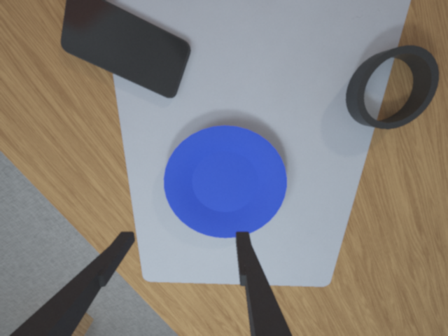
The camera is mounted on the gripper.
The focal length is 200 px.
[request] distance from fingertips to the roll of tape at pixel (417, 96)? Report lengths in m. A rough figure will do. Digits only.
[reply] 0.32
